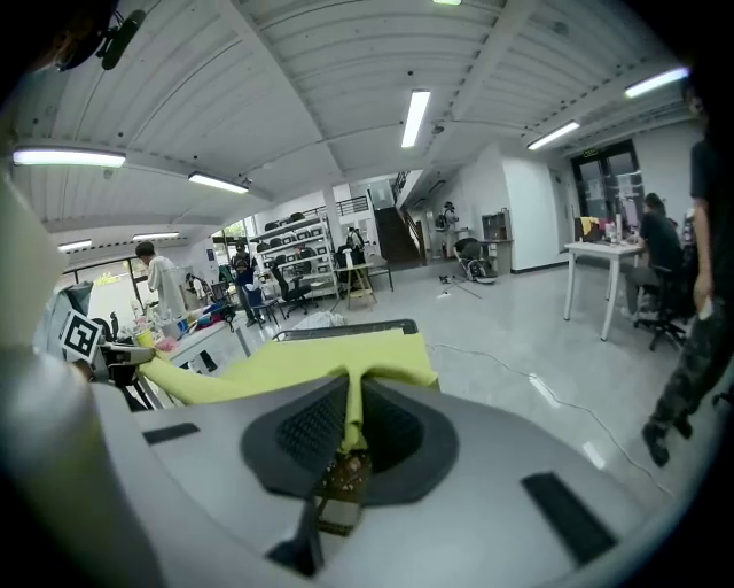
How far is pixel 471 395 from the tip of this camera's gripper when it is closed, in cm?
116.6

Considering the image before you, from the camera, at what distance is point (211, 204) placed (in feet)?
9.566

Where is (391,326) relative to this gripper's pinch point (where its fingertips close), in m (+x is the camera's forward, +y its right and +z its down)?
(0.516, 0.133, 0.067)

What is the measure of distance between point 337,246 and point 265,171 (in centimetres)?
216.2

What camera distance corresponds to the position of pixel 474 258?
2.987m

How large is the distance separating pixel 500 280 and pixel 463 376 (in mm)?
2564

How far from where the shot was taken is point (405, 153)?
2916 mm

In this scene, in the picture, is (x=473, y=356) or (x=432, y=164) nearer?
(x=473, y=356)

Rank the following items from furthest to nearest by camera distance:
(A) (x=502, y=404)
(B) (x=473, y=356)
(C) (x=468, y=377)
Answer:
(B) (x=473, y=356)
(C) (x=468, y=377)
(A) (x=502, y=404)

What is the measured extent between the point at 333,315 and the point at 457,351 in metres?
1.103

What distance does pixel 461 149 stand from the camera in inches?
106.87

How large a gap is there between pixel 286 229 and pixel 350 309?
7.871 ft

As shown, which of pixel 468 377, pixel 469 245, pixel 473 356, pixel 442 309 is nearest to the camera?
pixel 468 377

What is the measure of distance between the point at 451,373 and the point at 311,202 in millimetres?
5745

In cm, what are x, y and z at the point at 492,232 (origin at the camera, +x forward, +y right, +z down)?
(318.7, 304.0, -138.2)

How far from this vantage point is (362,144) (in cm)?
244.8

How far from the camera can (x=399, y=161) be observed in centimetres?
320.5

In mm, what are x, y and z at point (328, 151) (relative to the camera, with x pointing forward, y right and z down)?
(2254, -450, -2255)

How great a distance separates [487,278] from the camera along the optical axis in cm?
267.3

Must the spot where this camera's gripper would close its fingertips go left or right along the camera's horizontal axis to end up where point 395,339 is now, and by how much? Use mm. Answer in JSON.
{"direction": "right", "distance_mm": 122}

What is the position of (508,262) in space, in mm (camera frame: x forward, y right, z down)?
(2824, 3070, -642)

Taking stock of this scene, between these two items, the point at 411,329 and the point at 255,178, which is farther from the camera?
the point at 255,178

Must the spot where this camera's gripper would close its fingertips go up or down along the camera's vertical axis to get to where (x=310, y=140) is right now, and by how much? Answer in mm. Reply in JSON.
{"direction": "up", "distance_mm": 2383}

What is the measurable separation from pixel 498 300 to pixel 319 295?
10.726ft

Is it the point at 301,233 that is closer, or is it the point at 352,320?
the point at 352,320

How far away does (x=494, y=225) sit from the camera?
3051 millimetres

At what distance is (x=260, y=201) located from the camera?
3.669 metres
